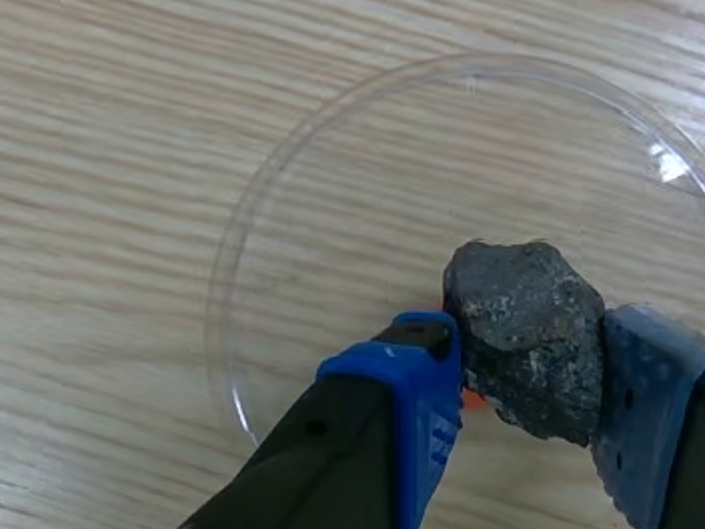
Point to the dark grey rough mineral chunk, then give the depth in millimeters. Answer: (x=531, y=339), 133 mm
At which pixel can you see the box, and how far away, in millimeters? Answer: This photo doesn't show any box.
